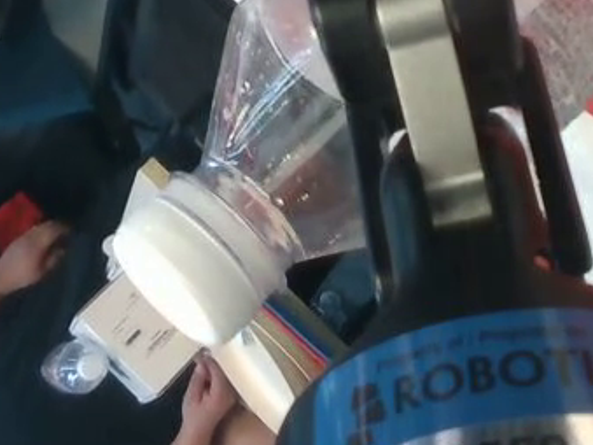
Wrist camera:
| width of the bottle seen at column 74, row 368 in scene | 8 centimeters |
